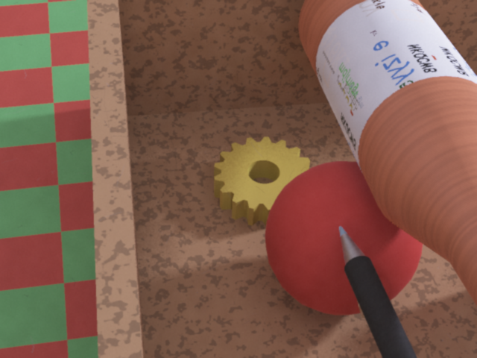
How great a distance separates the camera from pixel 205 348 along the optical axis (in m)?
0.41

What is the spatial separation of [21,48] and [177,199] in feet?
0.52

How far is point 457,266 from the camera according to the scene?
1.007 ft

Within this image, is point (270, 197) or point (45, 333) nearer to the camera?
point (45, 333)

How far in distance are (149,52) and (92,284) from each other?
5.04 inches

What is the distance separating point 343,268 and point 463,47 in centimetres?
18.9

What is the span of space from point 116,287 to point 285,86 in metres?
0.25

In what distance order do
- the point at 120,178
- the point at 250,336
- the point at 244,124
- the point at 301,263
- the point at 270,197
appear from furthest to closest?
the point at 244,124
the point at 270,197
the point at 250,336
the point at 301,263
the point at 120,178

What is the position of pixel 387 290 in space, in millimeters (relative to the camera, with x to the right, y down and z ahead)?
(64, 48, 392)

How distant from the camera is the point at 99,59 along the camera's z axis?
0.36 m

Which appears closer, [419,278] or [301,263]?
[301,263]

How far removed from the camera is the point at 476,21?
49.5 cm

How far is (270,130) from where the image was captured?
508mm

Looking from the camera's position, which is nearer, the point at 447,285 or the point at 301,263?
the point at 301,263

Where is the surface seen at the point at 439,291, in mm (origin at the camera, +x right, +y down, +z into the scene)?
(96, 54, 436)

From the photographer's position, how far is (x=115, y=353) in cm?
27.2

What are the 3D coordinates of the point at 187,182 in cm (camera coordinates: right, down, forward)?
(-2.7, 0.2, 47.9)

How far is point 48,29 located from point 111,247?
0.30 m

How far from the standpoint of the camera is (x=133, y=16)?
0.46m

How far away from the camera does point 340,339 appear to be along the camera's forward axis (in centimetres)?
41.6

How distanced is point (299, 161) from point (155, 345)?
0.13 m

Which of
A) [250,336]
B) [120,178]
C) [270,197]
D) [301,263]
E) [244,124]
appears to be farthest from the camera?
[244,124]

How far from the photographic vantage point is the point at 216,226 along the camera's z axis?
0.46 meters
